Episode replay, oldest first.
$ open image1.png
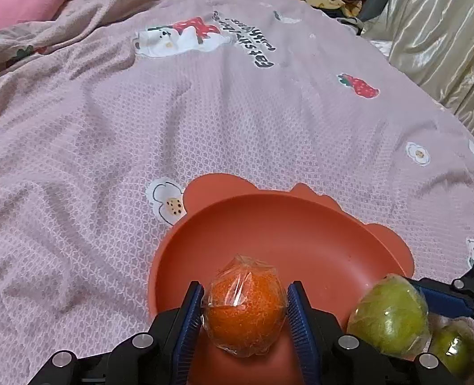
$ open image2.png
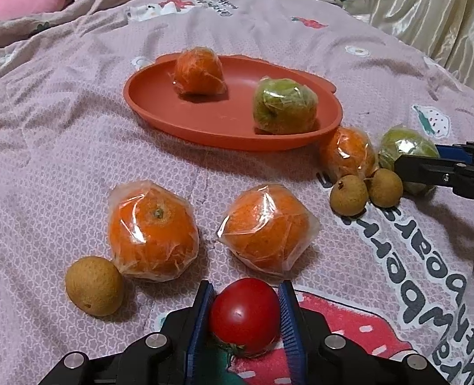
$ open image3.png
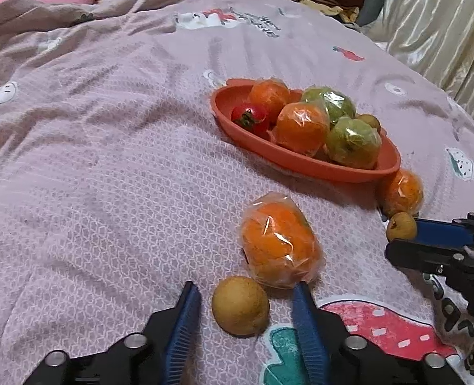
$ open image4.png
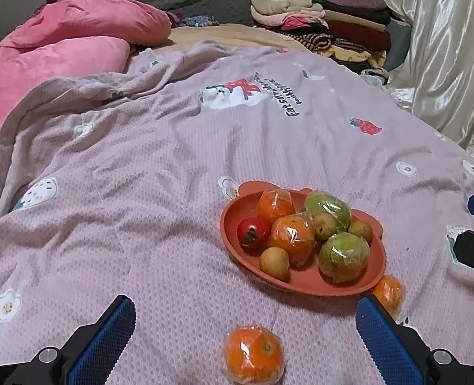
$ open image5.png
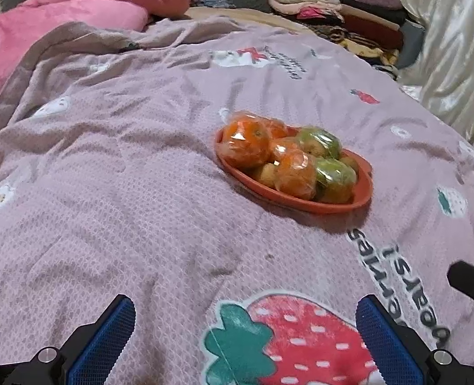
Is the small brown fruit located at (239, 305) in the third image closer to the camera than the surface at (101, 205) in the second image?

yes

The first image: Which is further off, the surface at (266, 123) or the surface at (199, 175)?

the surface at (266, 123)

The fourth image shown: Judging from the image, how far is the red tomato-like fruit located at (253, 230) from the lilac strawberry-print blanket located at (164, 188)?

0.100 m

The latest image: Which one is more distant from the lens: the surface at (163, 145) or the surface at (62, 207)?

the surface at (163, 145)

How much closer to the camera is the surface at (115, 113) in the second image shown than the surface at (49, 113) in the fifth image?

0.062 m

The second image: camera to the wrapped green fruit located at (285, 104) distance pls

0.161 m

